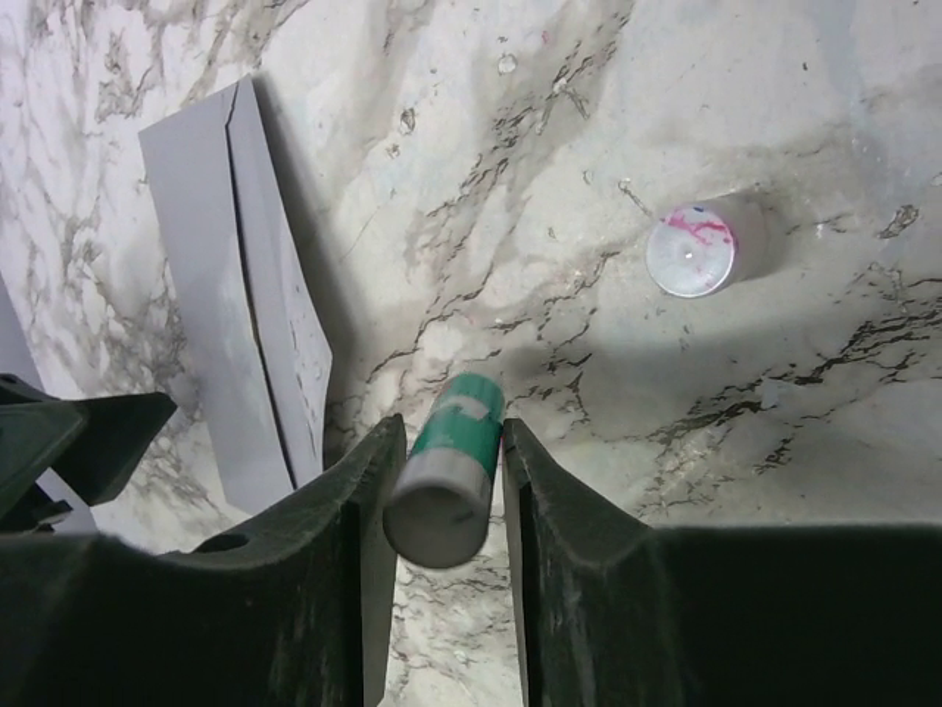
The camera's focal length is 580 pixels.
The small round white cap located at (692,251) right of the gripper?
Yes
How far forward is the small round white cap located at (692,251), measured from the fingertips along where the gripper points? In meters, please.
0.011
